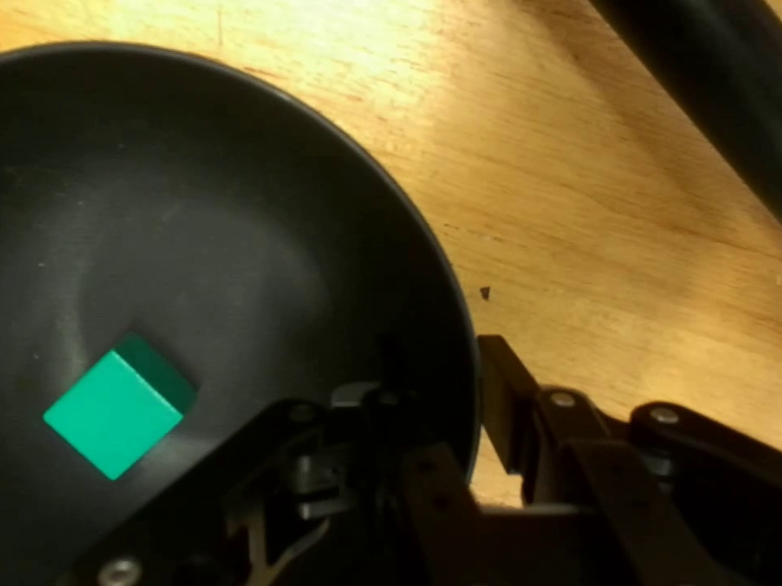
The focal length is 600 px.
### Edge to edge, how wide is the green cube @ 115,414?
The green cube @ 115,414 measures 3.8 cm across.

